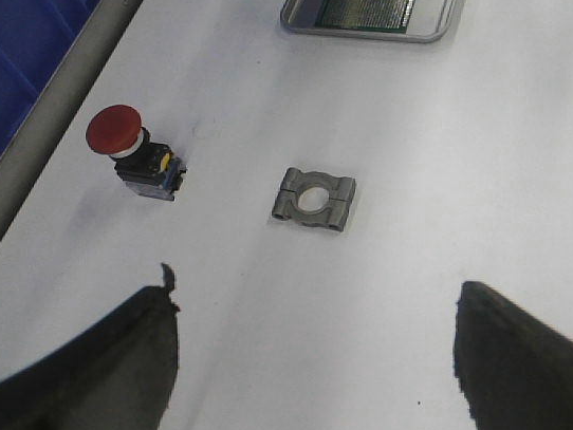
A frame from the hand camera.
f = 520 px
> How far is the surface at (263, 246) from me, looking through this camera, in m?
0.372 m
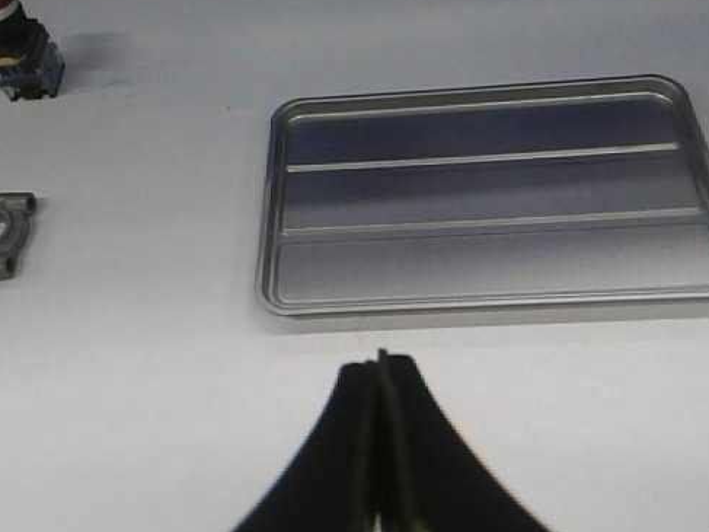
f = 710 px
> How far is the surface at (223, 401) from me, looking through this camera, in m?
0.325 m
